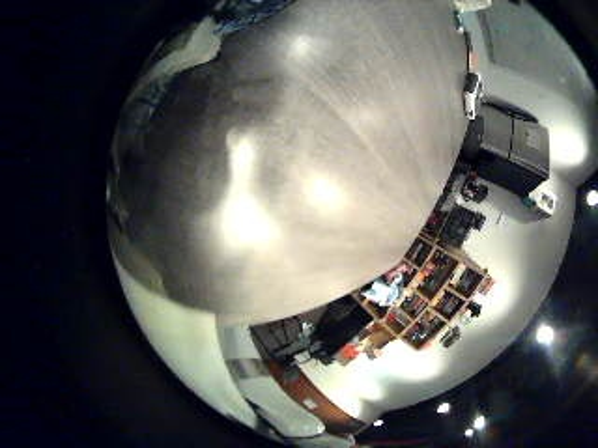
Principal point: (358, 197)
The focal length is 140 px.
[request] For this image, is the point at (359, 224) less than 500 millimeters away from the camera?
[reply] yes
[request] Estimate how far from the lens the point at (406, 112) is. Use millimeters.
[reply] 179 millimeters
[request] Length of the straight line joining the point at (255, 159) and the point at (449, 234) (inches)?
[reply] 82.4 inches
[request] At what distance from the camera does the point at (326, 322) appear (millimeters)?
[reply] 1993 millimeters
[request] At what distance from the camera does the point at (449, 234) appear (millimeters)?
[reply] 1647 millimeters
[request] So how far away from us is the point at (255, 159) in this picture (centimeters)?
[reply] 8.6 centimeters
